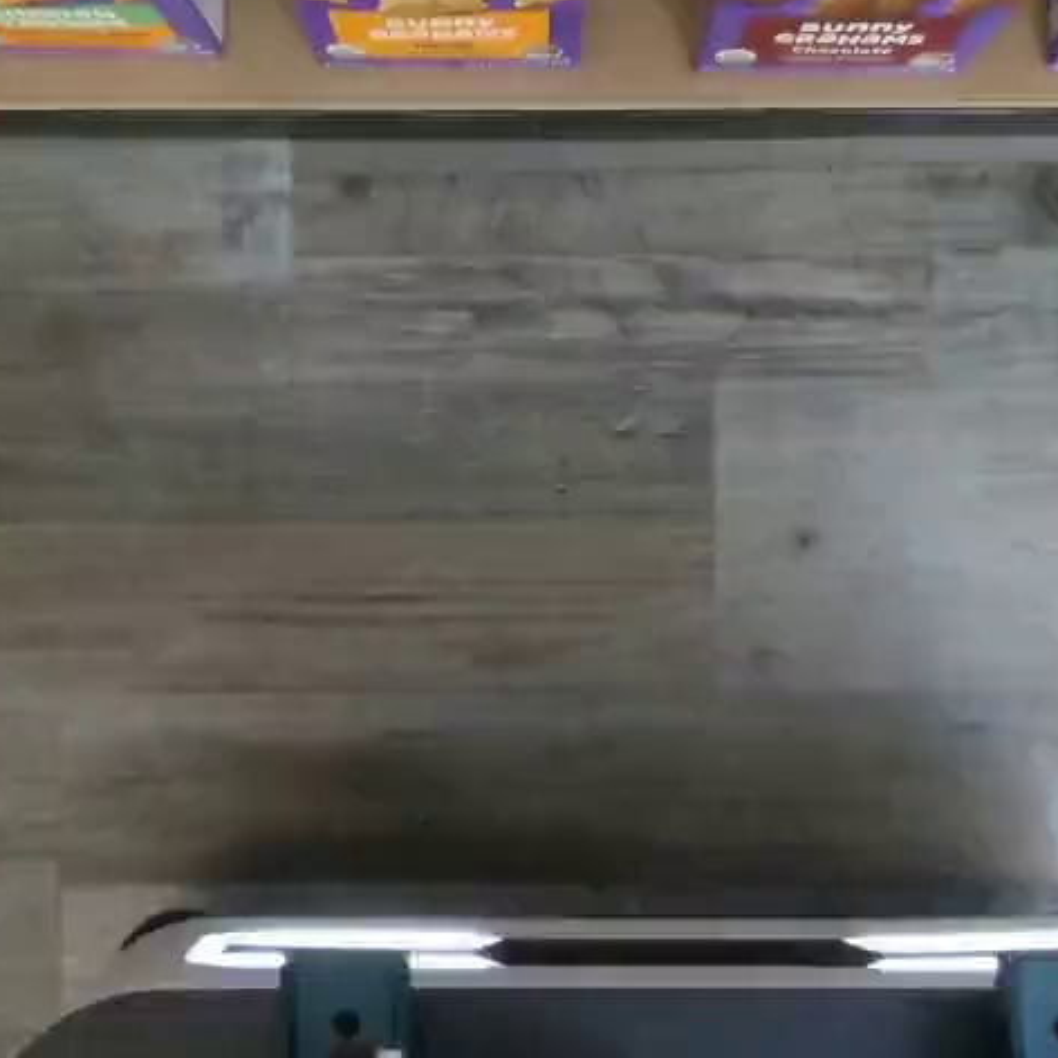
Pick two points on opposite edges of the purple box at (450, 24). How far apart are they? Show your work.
True size: about 13.6 cm
Endpoints: (303, 24), (583, 24)
Apparent size = 583 - 303 = 280 px
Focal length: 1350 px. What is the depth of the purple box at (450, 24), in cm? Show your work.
Distance = focal length * true size / apparent size = 1350 * 13.6 / 280 = 65.6 cm
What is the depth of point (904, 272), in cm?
78.8
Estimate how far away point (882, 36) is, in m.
0.663
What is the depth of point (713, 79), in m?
0.722
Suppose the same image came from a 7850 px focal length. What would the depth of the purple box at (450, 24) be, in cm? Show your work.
Distance = focal length * true size / apparent size = 7850 * 13.6 / 280 = 381.3 cm
